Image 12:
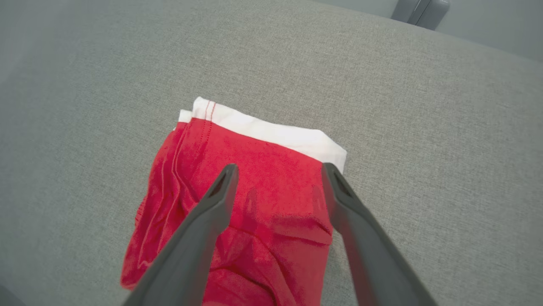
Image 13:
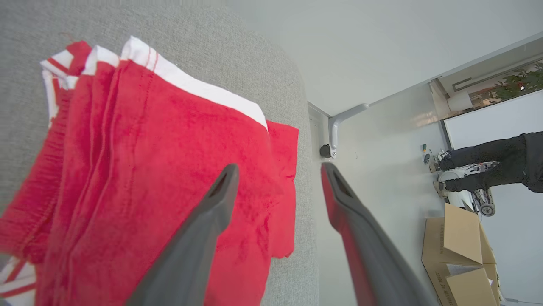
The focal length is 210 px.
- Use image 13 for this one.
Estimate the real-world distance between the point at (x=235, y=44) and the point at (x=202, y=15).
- 5.0 centimeters
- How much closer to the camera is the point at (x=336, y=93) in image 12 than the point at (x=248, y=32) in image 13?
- 8.2 centimeters
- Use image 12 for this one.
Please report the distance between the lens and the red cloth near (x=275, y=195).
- 15.3 centimeters
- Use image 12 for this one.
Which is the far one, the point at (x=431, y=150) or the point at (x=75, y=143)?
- the point at (x=75, y=143)
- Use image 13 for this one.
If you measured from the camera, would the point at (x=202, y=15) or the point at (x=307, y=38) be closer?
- the point at (x=202, y=15)
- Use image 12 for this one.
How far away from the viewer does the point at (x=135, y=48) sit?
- 27.0 centimeters
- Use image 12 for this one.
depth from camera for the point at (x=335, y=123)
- 20.9 centimeters
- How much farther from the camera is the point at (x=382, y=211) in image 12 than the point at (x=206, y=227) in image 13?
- 10.7 centimeters
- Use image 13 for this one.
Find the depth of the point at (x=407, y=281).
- 5.3 centimeters
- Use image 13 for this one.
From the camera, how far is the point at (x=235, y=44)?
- 27.4 centimeters
